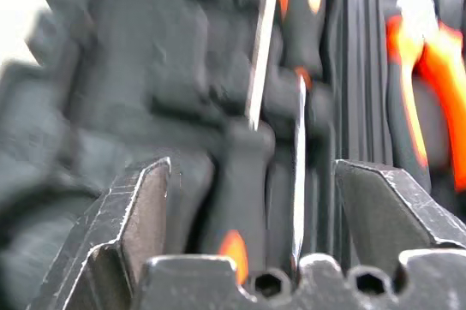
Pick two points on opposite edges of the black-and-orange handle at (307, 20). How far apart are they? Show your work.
Actual span ≈ 2.1 cm
Edge pixels: (282, 20), (324, 20)
Span in pixels = 324 − 282 = 42 px
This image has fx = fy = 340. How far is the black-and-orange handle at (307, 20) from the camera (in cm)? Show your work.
Depth = focal length × actual span ÷ span in pixels = 340 × 2.1 ÷ 42 = 17.0 cm
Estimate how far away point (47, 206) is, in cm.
11.7
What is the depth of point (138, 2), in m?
0.170
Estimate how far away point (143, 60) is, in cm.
15.9
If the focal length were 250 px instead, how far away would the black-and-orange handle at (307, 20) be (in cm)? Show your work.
Depth = focal length × actual span ÷ span in pixels = 250 × 2.1 ÷ 42 = 12.5 cm
